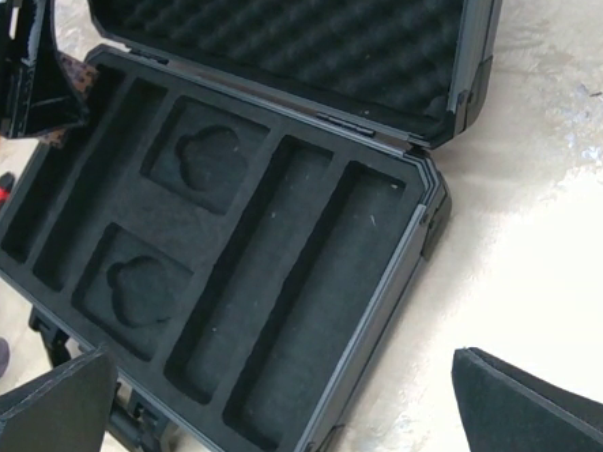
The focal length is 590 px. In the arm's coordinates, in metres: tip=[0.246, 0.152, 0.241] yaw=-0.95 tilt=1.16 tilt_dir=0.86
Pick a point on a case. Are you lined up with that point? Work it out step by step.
Case: pixel (222, 271)
Spot straight below the gripper: (472, 400)
Gap right in the image ≈ -0.142 m
Gap up in the image ≈ 0.083 m
Image right, in the arm's axes = (cos(yaw), sin(yaw)) = (cos(-0.95), sin(-0.95)) = (0.582, -0.813)
Image up, in the arm's axes = (-sin(yaw), cos(yaw)) = (0.813, 0.582)
Move = gap right × image right + gap up × image up = -0.142 × (0.582, -0.813) + 0.083 × (0.813, 0.582) = (-0.015, 0.164) m
Goal = tip + move = (0.246, 0.152) + (-0.015, 0.164) = (0.231, 0.316) m
Length of the move = √((-0.015)² + 0.164²) = 0.165 m
Lined up (within 0.02 m)? 0.165 ≥ 0.02, so no
